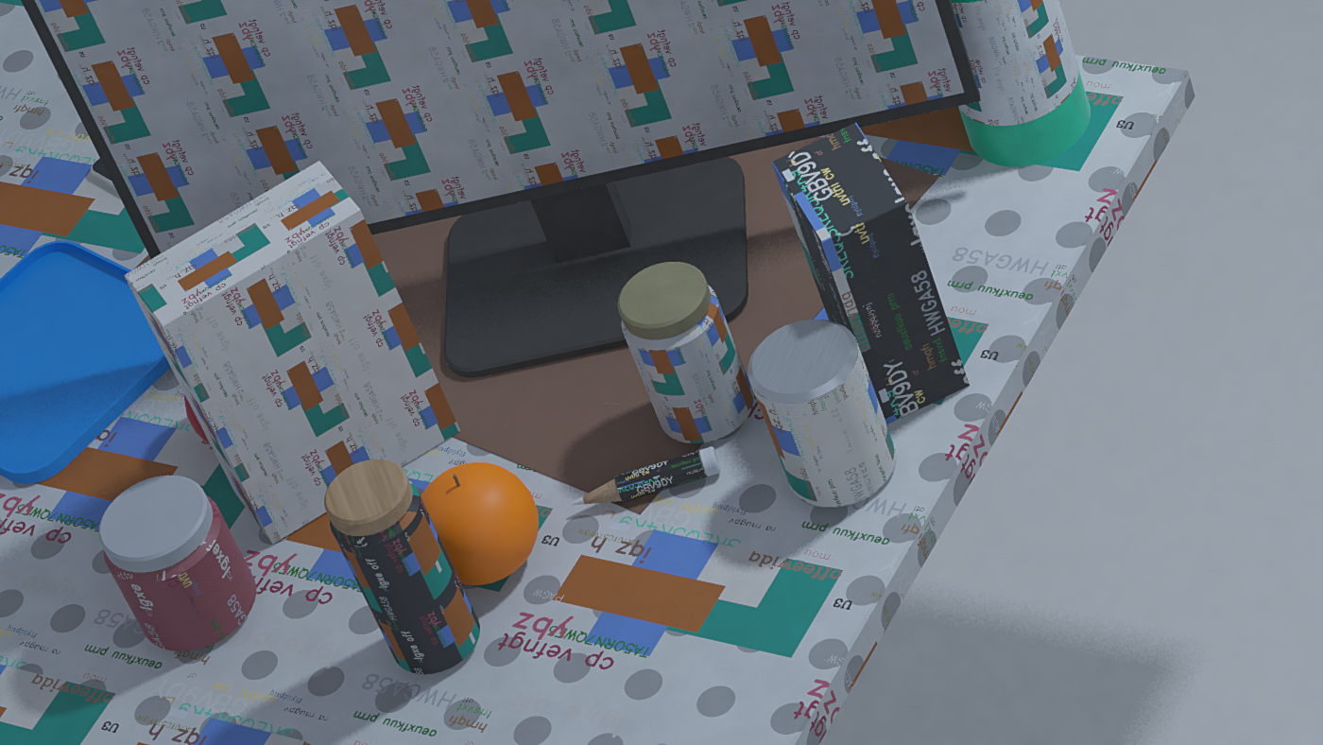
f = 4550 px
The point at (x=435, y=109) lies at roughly 3.11 m from the camera.
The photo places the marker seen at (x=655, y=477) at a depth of 3.04 m.
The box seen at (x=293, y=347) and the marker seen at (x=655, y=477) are 0.26 m apart.
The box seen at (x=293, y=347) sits 3.03 m from the camera.
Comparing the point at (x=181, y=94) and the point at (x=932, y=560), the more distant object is the point at (x=932, y=560).
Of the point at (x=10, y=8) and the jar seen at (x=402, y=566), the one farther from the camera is the point at (x=10, y=8).
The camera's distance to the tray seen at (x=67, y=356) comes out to 3.31 m.
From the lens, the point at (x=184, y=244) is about 3.02 m away.
